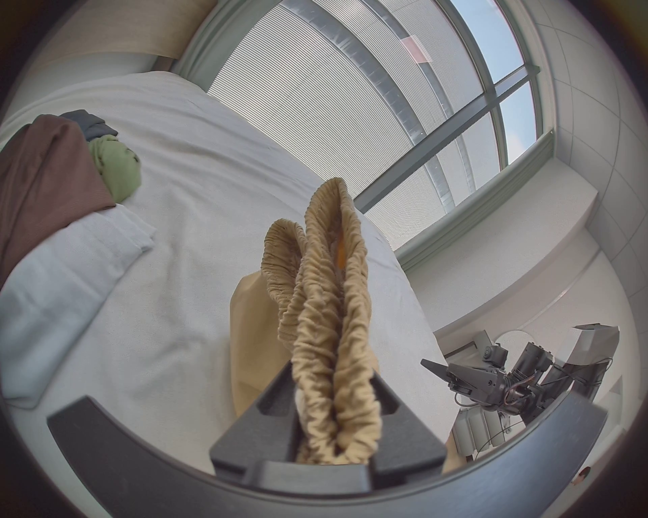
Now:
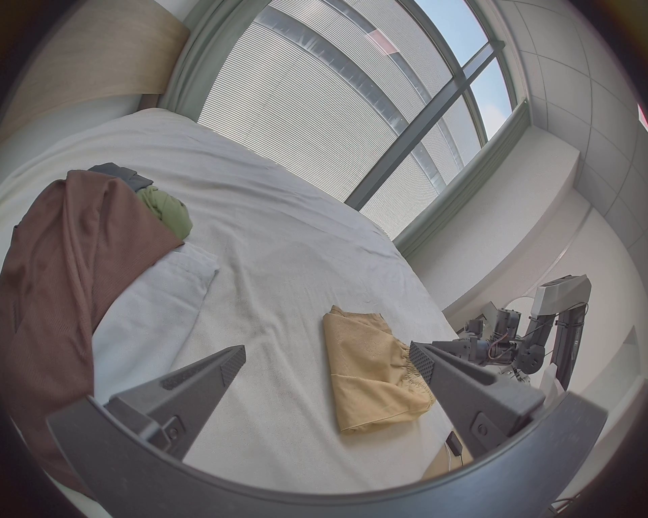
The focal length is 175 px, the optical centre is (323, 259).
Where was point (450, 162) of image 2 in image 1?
[463, 183]
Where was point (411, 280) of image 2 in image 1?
[407, 298]
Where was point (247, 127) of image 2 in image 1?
[259, 106]
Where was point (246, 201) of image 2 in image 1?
[226, 173]
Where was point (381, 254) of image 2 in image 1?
[379, 263]
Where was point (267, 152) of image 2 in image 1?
[275, 135]
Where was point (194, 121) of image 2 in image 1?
[204, 91]
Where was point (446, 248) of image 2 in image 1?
[447, 269]
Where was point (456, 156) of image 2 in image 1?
[470, 178]
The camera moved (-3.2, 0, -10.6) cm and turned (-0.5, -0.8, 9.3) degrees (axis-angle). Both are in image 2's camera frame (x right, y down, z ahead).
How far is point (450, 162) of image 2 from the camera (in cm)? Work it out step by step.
Match in image 1: (463, 183)
Lens distortion: too large to triangulate
Depth ≈ 136.5 cm
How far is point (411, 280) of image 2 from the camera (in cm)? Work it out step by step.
Match in image 1: (407, 298)
Lens distortion: small
Without the rotation = (407, 298) rotated by (0.5, 0.8, -9.3) degrees = (415, 282)
Parallax in x = 415 − 411 = 4 px, too small to triangulate
Depth ≈ 103.3 cm
